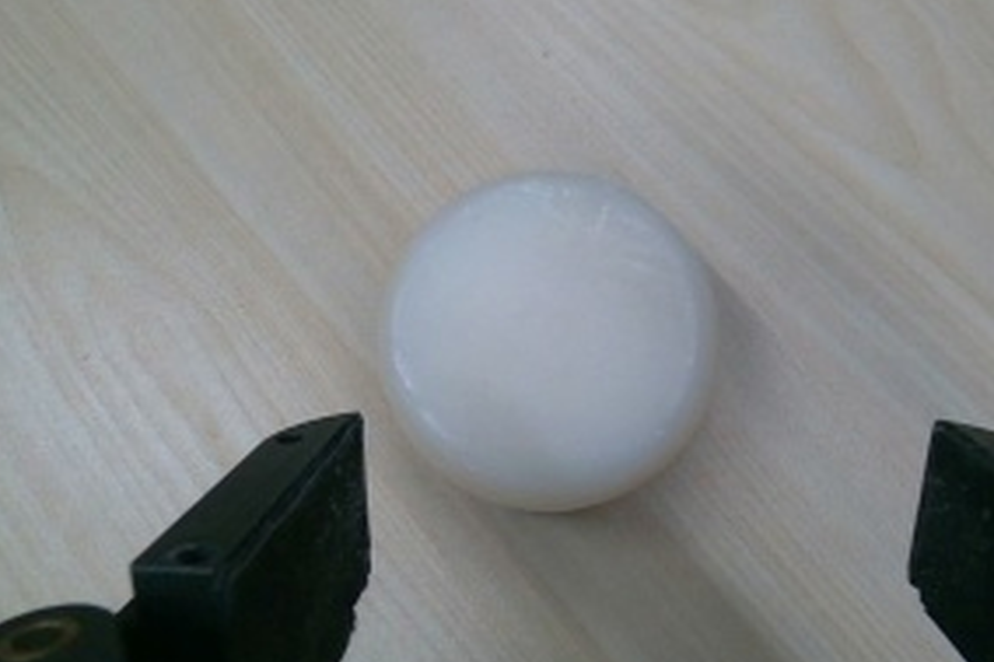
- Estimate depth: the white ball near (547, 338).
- The white ball near (547, 338) sits about 139 millimetres away.
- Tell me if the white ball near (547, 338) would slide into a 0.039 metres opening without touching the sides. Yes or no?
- No.
